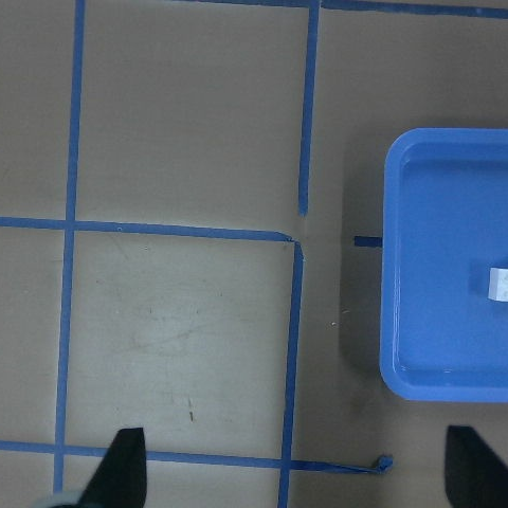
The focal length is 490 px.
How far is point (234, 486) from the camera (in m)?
0.524
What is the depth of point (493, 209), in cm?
50.5
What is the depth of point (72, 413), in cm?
52.5
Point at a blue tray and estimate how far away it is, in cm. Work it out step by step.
Position in the image: (479, 200)
Edge pixels: (487, 400), (491, 130)
Apparent size = sqrt((491 - 487)**2 + (400 - 130)**2) = 270 px
True size ~ 26.4 cm
Distance from the camera = focal length * true size / apparent size = 490 * 26.4 / 270 = 47.9 cm
